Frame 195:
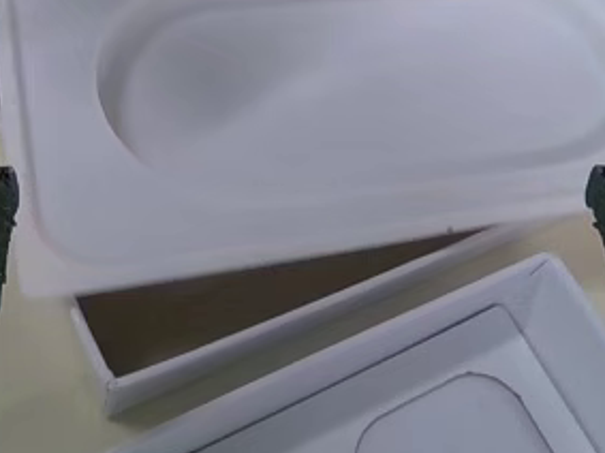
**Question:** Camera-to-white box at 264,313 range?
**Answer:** Around 0.170m

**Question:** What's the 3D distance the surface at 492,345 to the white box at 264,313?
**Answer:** Around 0.046m

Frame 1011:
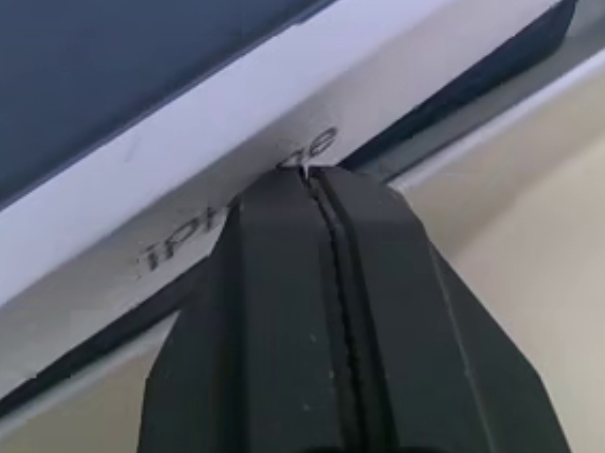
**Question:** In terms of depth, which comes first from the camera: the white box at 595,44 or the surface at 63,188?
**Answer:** The surface at 63,188

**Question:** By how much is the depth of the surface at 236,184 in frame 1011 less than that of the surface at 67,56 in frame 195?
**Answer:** 0.060m

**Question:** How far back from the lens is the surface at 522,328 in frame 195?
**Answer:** Around 0.178m

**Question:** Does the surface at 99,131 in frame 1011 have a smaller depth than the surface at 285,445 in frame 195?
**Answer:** Yes

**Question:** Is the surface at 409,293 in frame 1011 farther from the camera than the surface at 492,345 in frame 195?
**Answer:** No

